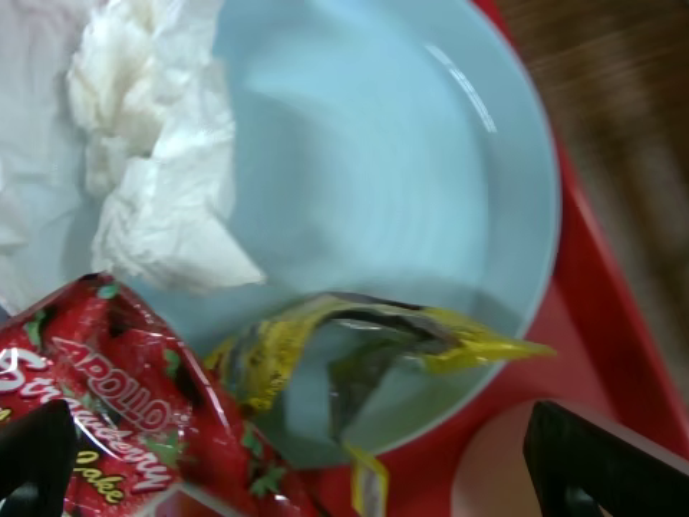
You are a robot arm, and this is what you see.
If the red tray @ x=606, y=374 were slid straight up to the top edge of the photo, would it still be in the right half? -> Yes
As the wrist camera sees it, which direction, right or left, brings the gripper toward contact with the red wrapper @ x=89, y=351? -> Left
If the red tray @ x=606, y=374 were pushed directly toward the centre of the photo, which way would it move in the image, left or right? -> Left
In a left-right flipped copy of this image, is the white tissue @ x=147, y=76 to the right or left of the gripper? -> Right
